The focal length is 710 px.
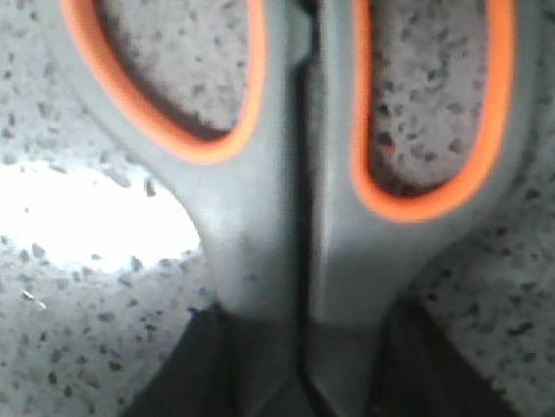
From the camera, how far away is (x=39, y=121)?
0.12m

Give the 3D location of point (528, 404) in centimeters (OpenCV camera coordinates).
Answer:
(4.4, 3.5, 12.7)

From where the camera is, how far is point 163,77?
0.397 feet

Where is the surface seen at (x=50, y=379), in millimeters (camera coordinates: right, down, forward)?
(-40, 30, 131)

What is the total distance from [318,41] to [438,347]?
0.05 m

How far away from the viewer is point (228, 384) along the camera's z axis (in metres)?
0.11

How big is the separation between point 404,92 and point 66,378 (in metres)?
0.08

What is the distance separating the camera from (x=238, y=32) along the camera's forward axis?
0.12m

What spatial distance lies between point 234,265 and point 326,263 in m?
0.01

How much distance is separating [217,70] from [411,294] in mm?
51

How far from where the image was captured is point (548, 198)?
12.1 cm

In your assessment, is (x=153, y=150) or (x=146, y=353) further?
(x=146, y=353)

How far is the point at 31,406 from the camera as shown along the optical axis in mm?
132

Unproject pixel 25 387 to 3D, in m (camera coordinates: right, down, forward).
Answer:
(-0.045, 0.031, 0.131)

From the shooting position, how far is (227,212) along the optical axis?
0.11m

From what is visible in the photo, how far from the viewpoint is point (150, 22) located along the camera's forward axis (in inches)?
4.72

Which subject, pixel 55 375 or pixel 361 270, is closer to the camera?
pixel 361 270

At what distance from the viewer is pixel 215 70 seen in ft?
0.39

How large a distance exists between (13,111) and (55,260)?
0.03 m

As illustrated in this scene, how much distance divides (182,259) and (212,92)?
1.16 inches
